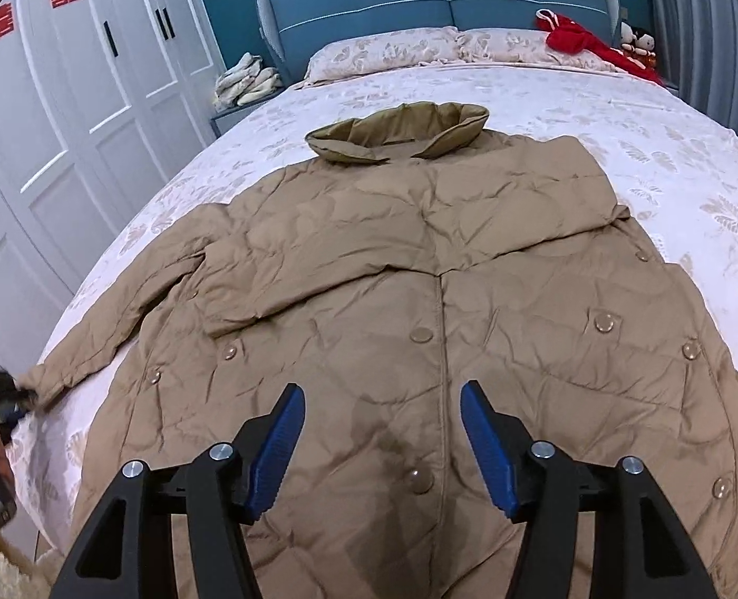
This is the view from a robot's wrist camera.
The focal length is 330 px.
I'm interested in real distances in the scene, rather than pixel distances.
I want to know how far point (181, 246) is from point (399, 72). That's roughly 1049 mm.
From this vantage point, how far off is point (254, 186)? It's roughly 433 mm from the lens.
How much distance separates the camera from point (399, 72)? The depth is 972 mm.
